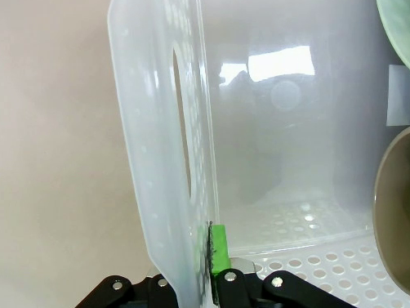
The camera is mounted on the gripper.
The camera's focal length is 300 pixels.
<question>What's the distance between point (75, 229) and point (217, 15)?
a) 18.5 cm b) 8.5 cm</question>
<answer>a</answer>
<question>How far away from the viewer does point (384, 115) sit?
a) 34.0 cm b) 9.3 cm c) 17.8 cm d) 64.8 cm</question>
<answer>c</answer>
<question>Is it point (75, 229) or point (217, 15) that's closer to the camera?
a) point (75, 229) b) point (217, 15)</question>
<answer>b</answer>
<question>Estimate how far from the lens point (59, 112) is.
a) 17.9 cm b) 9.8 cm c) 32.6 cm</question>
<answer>a</answer>
